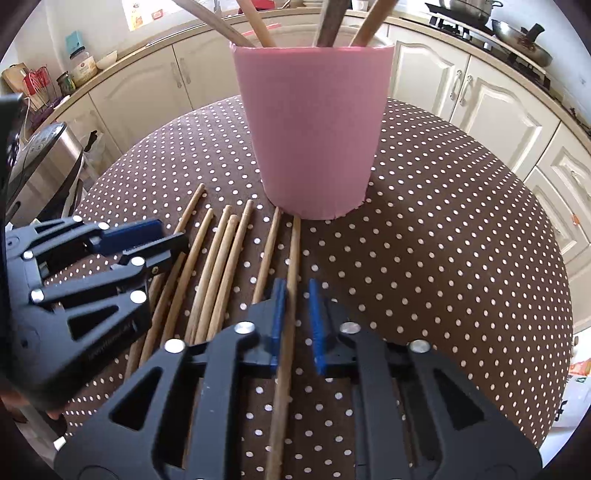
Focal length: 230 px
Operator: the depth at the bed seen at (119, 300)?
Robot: Not in the image.
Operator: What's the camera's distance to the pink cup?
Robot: Around 0.093 m.
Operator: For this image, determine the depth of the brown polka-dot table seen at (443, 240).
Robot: Around 0.141 m.
